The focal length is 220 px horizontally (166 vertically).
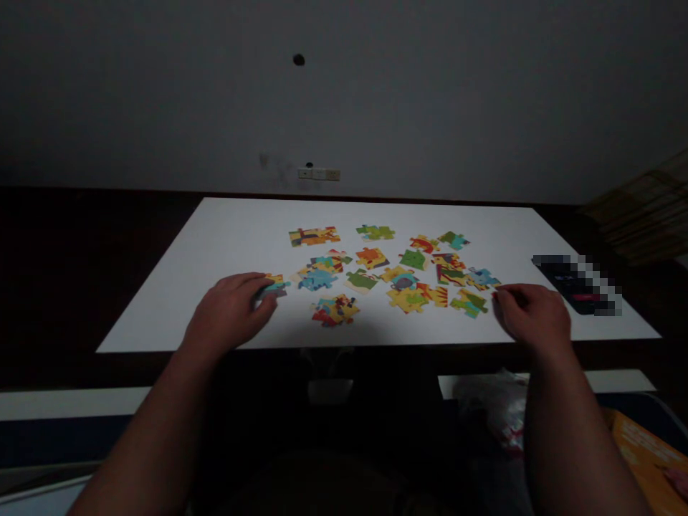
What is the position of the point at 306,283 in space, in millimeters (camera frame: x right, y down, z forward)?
(-66, 61, 404)

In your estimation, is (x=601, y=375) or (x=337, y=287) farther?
(x=601, y=375)

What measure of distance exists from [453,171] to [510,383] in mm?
1476

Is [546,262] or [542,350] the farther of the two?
[546,262]

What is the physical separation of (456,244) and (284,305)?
40.2 centimetres

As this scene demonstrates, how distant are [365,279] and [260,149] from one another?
1.281 meters

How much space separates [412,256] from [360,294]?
0.158 m

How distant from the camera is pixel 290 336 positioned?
341 mm

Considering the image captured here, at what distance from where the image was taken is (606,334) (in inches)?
14.67

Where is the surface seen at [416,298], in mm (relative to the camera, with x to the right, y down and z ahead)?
(130, 95, 394)

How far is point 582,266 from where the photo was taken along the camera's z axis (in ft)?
1.452

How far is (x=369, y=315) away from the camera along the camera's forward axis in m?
0.368

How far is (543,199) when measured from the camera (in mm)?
1423

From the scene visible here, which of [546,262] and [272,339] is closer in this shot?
[272,339]

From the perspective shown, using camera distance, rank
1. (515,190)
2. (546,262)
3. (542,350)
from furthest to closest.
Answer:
(515,190)
(546,262)
(542,350)

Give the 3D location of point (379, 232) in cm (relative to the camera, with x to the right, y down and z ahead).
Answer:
(8.2, -7.7, 49.7)

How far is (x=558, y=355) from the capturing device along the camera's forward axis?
303 millimetres

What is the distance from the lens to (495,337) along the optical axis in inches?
14.18

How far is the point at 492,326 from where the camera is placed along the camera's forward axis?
37.1 cm

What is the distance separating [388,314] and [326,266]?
161mm

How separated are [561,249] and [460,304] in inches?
13.69

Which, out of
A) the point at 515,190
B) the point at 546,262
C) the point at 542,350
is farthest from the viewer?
the point at 515,190

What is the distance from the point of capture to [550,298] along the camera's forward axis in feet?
1.157
